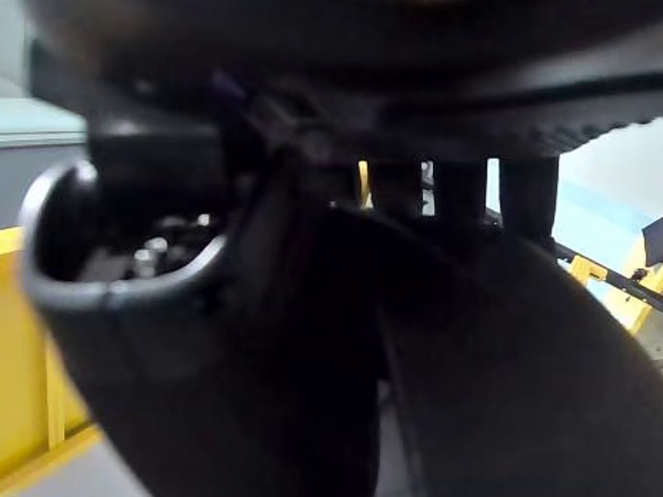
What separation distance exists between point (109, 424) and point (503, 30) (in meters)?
0.073

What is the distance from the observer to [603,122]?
56 millimetres

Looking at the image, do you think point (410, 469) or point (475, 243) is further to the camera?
point (475, 243)

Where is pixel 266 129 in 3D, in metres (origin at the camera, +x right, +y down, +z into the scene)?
(-0.008, -0.016, 0.058)

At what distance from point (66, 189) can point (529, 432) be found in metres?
0.066

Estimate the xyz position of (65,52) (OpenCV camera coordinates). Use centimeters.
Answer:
(-3.2, -2.4, 5.6)

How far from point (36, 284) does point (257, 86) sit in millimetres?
36

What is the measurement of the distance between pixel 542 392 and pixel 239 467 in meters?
0.044

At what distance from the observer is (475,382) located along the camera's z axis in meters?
0.054

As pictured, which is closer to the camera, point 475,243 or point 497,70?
point 497,70

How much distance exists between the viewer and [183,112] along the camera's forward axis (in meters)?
0.056

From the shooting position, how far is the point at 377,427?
6.8 centimetres

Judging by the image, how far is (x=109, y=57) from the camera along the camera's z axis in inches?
2.14

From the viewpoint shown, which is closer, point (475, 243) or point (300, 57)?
point (300, 57)

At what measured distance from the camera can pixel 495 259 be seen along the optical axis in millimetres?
72

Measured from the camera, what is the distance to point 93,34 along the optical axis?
0.053m

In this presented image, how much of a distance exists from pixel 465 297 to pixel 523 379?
0.015 meters

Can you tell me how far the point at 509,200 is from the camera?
0.345ft

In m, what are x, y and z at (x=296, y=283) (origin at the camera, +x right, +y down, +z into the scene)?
(-0.005, 0.005, 0.066)

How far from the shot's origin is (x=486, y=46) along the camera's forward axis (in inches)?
1.89
